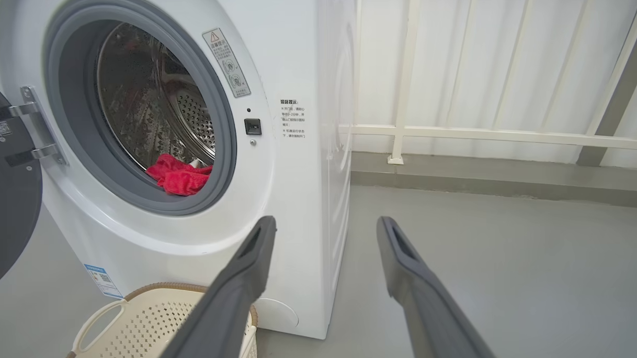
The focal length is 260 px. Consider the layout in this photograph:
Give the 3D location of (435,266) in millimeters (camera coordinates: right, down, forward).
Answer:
(346, 258, 738)

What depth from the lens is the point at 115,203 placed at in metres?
0.485

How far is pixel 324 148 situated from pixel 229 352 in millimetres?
312

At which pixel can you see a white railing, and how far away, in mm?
[480, 133], 1165 mm

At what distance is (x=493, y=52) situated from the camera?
3.568 feet

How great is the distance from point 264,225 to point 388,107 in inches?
50.00

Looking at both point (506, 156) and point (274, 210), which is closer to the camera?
point (274, 210)

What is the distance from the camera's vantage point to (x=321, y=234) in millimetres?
393

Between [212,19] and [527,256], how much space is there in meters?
0.982

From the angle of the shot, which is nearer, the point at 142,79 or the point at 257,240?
the point at 257,240

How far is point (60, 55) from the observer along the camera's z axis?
0.375 m

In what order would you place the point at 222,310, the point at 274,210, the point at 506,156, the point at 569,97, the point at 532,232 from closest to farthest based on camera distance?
1. the point at 222,310
2. the point at 274,210
3. the point at 532,232
4. the point at 569,97
5. the point at 506,156

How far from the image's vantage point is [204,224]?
459 millimetres

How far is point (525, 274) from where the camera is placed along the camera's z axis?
695 mm

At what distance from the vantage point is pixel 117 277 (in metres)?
0.569

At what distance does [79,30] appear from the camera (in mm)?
360

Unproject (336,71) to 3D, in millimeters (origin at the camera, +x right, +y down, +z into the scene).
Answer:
(26, -159, 395)

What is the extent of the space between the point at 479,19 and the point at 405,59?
0.321 m
